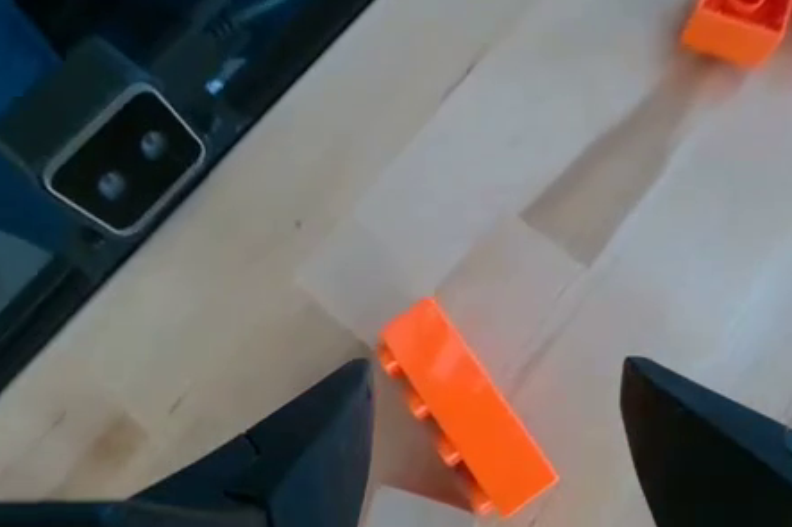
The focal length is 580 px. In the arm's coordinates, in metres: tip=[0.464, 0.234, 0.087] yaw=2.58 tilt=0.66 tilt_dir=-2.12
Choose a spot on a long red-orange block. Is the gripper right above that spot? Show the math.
Long red-orange block: pixel (487, 445)
Going straight down, the gripper lands at: (487, 408)
Error right in the picture ≈ 0.001 m
Error up in the picture ≈ -0.010 m
Picture right, in the arm's axes = (cos(yaw), sin(yaw)) = (cos(2.58), sin(2.58)) = (-0.846, 0.533)
Picture up, in the arm's axes = (-sin(yaw), cos(yaw)) = (-0.533, -0.846)
Move = error right · picture right + error up · picture up = 0.001 · (-0.846, 0.533) + (-0.010) · (-0.533, -0.846) = (0.004, 0.009) m
Goal = tip + move = (0.464, 0.234) + (0.004, 0.009) = (0.468, 0.243) m
Distance to move = √(0.004² + 0.009²) = 0.010 m
Lined up (within 0.02 m)? 0.010 < 0.02, so yes
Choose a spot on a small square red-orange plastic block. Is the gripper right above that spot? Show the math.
Small square red-orange plastic block: pixel (737, 22)
Going straight down, the gripper lands at: (487, 408)
Error right in the picture ≈ 0.093 m
Error up in the picture ≈ 0.136 m
Picture right, in the arm's axes = (cos(yaw), sin(yaw)) = (cos(2.58), sin(2.58)) = (-0.846, 0.533)
Picture up, in the arm's axes = (-sin(yaw), cos(yaw)) = (-0.533, -0.846)
Move = error right · picture right + error up · picture up = 0.093 · (-0.846, 0.533) + 0.136 · (-0.533, -0.846) = (-0.151, -0.065) m
Goal = tip + move = (0.464, 0.234) + (-0.151, -0.065) = (0.313, 0.169) m
Distance to move = √((-0.151)² + (-0.065)²) = 0.164 m
Lined up (within 0.02 m)? 0.164 ≥ 0.02, so no
